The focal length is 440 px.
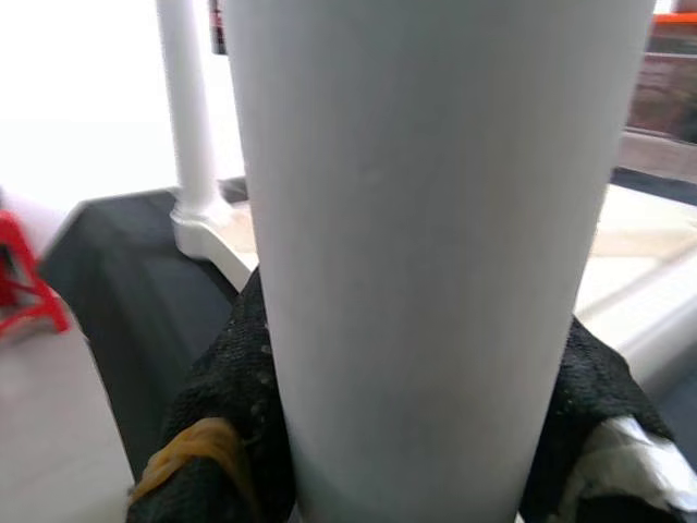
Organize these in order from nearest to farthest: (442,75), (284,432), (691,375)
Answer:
(442,75), (284,432), (691,375)

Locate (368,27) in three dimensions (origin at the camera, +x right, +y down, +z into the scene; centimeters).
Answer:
(0.2, -2.0, 3.8)

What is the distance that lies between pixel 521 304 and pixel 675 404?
32.0 centimetres

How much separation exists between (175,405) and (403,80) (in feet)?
0.16

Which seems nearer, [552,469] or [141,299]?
[552,469]

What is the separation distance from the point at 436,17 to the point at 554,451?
0.180ft

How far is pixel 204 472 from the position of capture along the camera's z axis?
2.08 inches

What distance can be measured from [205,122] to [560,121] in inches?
15.57

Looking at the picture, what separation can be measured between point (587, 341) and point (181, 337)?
0.33 meters

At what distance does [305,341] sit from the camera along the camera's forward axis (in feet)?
0.17

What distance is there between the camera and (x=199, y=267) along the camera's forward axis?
44.3 centimetres

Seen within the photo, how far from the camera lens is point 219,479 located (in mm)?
53

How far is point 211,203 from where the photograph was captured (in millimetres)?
418

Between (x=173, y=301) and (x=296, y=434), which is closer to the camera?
(x=296, y=434)

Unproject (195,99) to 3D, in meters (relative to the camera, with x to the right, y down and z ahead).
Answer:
(-0.131, -0.136, 0.378)

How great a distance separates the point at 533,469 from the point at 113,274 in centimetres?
46.0

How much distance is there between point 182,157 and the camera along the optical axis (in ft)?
1.29

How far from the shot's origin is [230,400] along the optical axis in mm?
57

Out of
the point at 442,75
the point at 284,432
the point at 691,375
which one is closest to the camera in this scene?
the point at 442,75

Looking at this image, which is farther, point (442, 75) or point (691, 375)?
point (691, 375)

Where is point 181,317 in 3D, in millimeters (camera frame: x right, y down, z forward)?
(-140, 50, 371)

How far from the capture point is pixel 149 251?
0.47 metres

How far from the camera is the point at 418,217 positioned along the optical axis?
45mm
